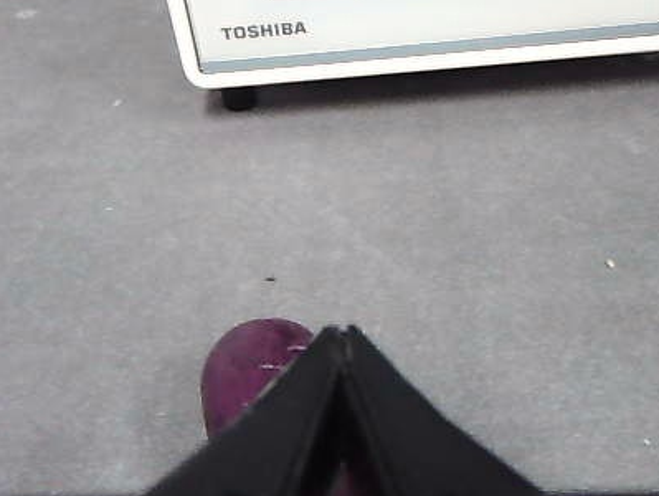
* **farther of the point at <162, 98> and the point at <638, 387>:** the point at <162, 98>
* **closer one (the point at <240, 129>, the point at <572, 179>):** the point at <572, 179>
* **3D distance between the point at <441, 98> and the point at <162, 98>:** 16 cm
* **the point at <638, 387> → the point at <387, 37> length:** 20 cm
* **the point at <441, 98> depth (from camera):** 40 cm
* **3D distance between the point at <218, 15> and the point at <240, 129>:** 6 cm
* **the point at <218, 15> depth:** 36 cm
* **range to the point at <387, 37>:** 37 cm
